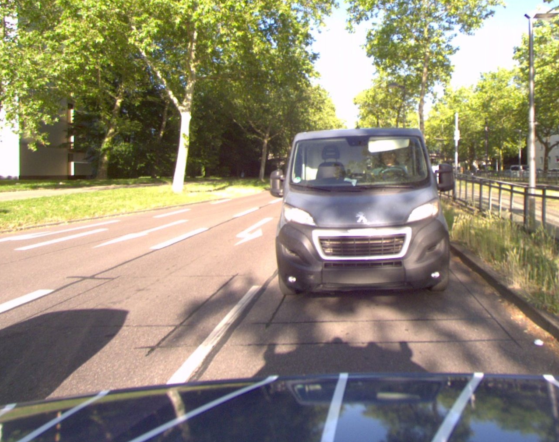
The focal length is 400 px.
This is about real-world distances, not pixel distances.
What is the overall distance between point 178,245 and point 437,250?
24.4ft

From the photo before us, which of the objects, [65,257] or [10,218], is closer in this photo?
[65,257]

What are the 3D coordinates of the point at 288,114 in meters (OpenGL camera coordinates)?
(1.18, 11.69, -43.33)

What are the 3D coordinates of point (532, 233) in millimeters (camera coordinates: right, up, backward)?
(4823, -269, -6979)

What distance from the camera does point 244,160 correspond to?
189ft

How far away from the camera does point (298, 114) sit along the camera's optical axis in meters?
40.3

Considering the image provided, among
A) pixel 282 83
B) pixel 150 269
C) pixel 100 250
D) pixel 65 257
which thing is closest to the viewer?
pixel 150 269

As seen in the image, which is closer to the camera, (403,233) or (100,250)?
(403,233)

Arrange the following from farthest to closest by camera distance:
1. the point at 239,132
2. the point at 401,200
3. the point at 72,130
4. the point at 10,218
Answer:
the point at 239,132
the point at 72,130
the point at 10,218
the point at 401,200

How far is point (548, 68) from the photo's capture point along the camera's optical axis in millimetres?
22949

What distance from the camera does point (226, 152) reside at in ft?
181

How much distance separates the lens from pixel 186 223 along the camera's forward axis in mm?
14430

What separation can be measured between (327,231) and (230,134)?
52.4 meters

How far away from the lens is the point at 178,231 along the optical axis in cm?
1267

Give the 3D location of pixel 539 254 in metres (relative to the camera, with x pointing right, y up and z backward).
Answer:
(4.13, -0.55, -5.86)

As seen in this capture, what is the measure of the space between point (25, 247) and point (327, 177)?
27.4 feet

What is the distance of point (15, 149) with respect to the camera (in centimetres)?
3861

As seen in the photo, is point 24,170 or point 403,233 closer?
point 403,233

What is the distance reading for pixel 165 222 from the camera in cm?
1499

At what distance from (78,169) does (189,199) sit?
29.5 metres

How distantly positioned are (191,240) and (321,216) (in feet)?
23.5

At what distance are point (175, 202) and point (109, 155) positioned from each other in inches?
661

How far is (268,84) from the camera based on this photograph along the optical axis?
91.5 feet
